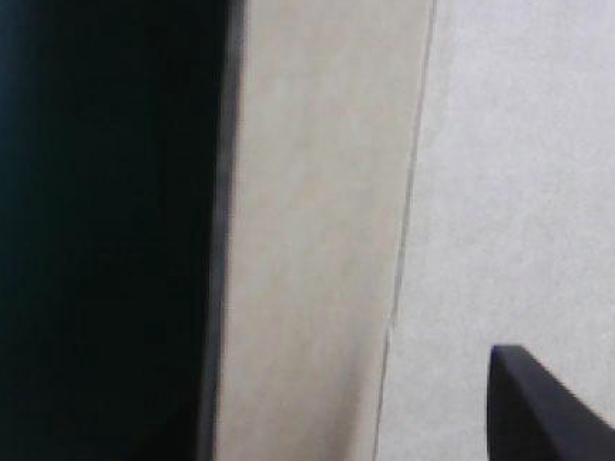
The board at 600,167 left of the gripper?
no
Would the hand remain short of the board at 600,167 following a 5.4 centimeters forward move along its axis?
yes
